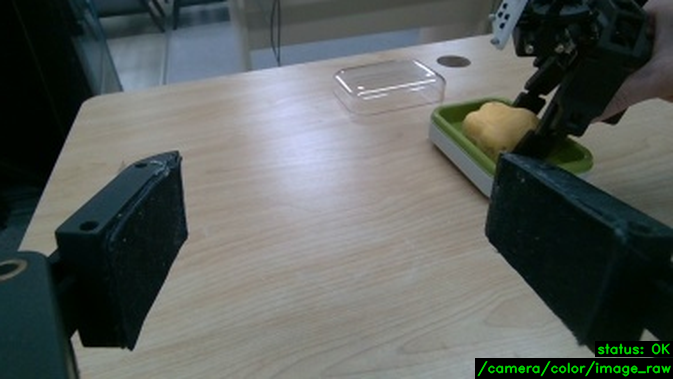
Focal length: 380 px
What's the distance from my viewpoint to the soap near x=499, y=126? Roughly 33.3 cm
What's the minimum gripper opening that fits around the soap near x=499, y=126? Roughly 4.9 cm
